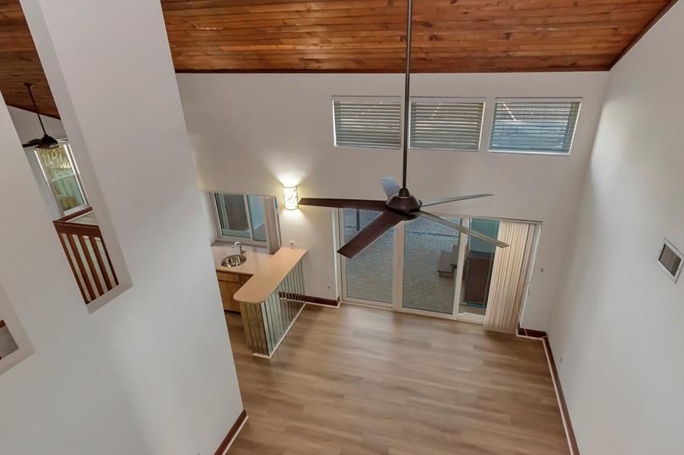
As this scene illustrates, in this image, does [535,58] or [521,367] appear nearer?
[535,58]

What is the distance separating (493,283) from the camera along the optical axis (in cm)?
483

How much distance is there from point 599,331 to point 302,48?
3985mm

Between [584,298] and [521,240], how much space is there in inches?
44.3

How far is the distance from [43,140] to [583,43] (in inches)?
230

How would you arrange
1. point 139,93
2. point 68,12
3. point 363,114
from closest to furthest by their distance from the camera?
point 68,12 → point 139,93 → point 363,114

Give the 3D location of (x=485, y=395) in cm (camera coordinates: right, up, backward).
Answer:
(167, -196, -402)

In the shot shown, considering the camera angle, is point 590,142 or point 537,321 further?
point 537,321

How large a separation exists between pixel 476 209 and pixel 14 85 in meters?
6.07

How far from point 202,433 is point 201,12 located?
3825 mm

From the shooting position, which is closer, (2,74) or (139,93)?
(139,93)

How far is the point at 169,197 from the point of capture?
97.7 inches

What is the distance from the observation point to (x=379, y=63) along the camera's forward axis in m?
3.82

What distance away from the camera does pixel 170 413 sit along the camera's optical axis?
110 inches

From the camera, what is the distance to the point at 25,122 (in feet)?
17.5

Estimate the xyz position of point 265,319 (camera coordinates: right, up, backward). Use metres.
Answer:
(-0.96, -1.17, -4.55)

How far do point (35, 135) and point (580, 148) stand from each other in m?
7.45

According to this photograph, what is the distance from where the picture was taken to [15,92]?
490 cm

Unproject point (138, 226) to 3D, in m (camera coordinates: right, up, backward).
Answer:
(-1.26, 0.00, -2.26)

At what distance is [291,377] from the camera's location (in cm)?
442

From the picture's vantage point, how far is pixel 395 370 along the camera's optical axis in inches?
175

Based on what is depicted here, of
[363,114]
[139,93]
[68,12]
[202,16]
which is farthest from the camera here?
[363,114]

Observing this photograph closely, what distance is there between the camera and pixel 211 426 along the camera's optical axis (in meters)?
3.37
